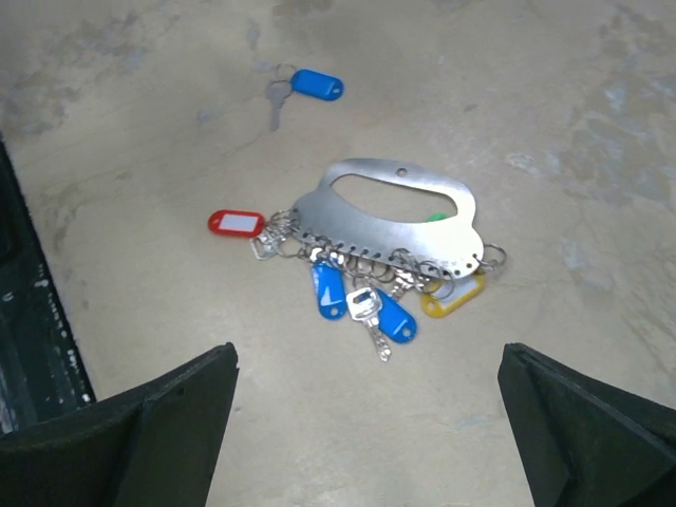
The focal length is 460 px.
Q1. How much approach distance remains between the fingertips and the yellow tag at [471, 284]?
A1. about 12.9cm

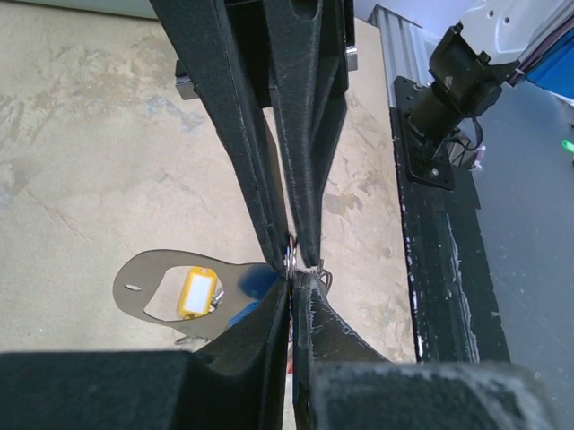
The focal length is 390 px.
Q2. How much approach distance remains between the fingertips and the yellow tag at [200, 282]?
A2. about 8.5cm

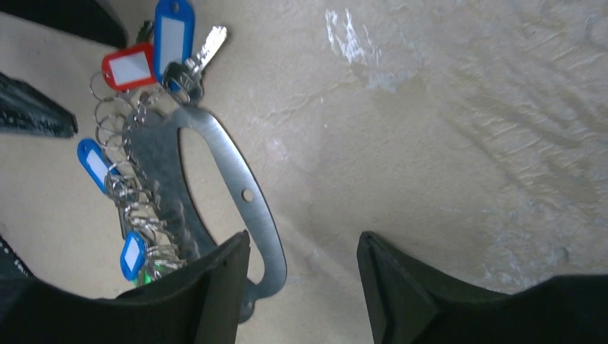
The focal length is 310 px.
Q3. How much approach distance remains between the fingertips and the blue-tagged key at [173, 17]?
A3. about 9.1cm

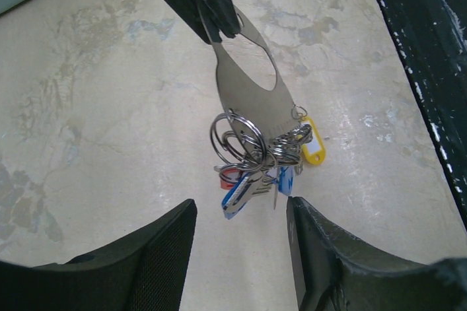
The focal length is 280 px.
Q4. How much approach distance remains between the fingertips and the yellow tag at [312, 158]?
A4. about 9.6cm

